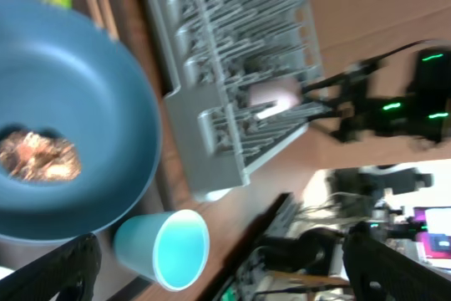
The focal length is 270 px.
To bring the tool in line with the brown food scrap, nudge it left.
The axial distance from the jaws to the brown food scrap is 13.2 centimeters.
